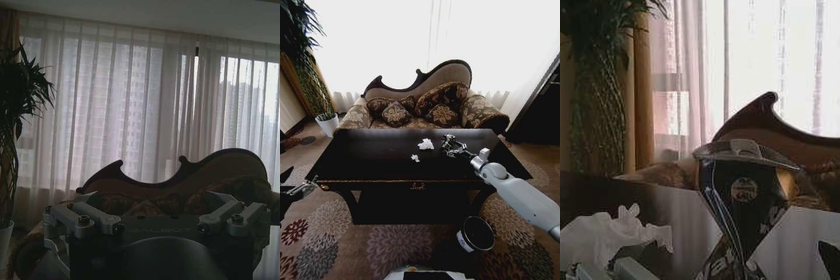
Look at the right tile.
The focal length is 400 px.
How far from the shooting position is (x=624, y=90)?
2.657m

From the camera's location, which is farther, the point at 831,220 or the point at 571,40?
the point at 571,40

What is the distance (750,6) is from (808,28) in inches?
14.95

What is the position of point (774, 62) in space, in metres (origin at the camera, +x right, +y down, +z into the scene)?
(0.435, -0.447, 2.331)

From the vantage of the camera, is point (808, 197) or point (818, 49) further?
point (818, 49)

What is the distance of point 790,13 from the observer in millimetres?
2249

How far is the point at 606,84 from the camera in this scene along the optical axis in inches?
83.60

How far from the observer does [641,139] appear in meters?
2.831

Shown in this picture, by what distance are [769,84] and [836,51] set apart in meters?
0.413

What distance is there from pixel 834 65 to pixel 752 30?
0.535m

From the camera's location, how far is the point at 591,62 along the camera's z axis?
6.930 feet

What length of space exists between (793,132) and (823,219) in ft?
4.408

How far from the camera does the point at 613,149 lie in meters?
2.177

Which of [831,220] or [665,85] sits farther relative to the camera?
[665,85]

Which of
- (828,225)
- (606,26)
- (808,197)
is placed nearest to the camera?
(828,225)

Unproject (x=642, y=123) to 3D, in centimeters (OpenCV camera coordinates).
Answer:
(-38.8, -11.4, 281.8)

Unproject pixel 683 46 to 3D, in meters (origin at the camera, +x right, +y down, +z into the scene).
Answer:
(-0.106, -0.616, 2.686)

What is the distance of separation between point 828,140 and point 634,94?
5.119 feet

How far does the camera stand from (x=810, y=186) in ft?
4.445

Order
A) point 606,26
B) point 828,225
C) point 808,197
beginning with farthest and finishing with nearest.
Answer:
1. point 606,26
2. point 808,197
3. point 828,225

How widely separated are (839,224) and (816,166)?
1.137 m

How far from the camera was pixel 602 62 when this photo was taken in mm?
2105

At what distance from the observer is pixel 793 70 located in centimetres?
227.3
